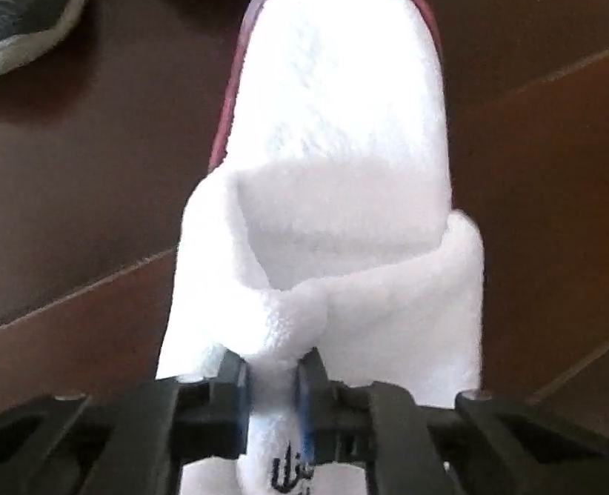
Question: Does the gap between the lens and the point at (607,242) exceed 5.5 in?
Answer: Yes

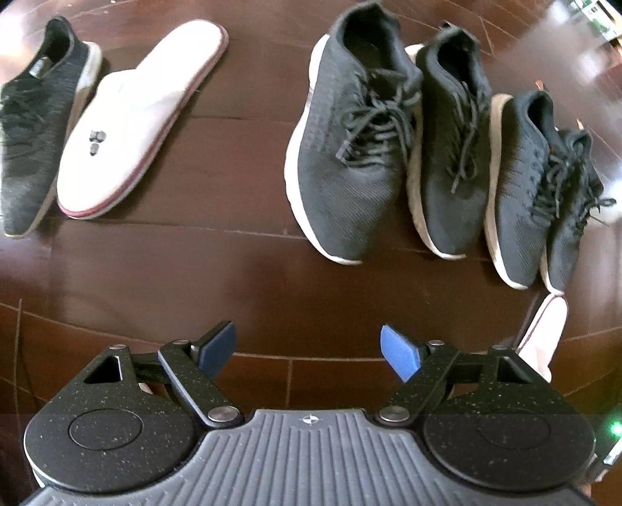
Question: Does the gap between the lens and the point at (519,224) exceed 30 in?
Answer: No

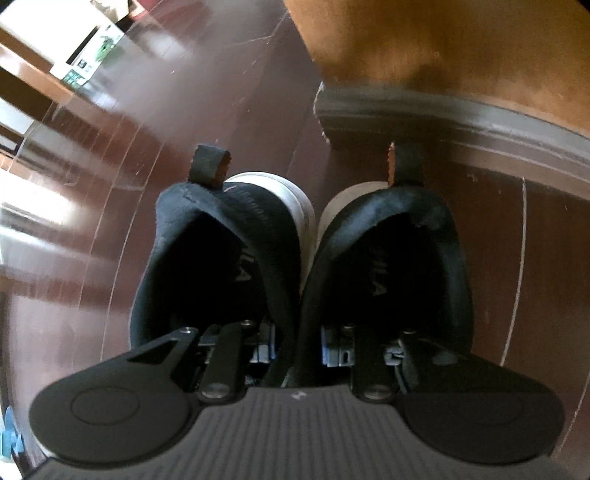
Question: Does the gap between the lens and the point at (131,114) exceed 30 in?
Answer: No

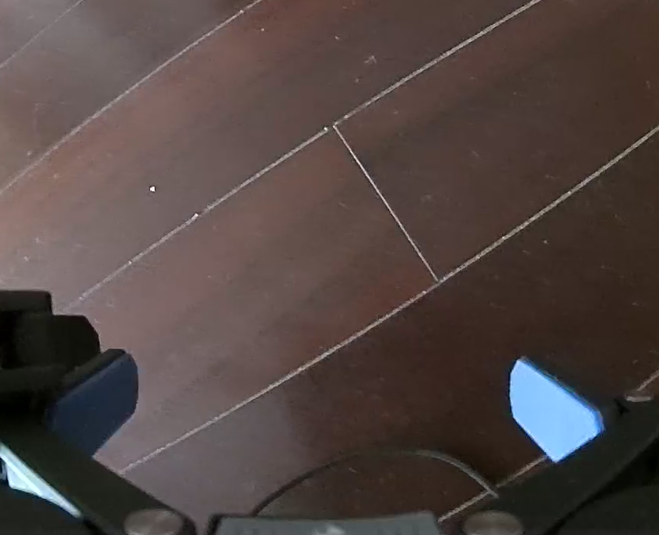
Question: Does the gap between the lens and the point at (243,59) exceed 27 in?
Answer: No

